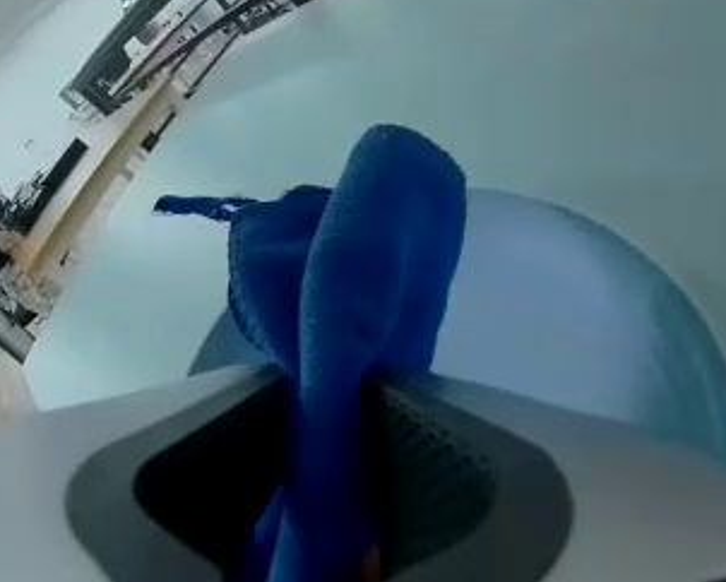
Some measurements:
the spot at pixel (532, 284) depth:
15 centimetres
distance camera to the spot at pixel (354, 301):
10 centimetres
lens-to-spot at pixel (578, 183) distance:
16 centimetres
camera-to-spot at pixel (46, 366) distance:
38 centimetres
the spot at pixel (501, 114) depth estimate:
21 centimetres
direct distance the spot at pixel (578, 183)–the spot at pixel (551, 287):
6 centimetres
